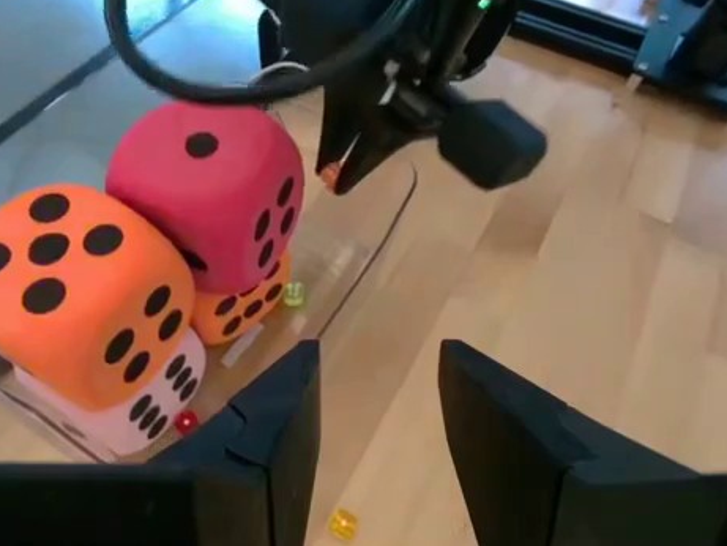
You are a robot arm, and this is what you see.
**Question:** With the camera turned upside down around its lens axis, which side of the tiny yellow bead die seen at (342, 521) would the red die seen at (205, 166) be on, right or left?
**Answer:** right

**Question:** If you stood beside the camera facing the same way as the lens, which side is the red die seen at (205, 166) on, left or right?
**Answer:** left

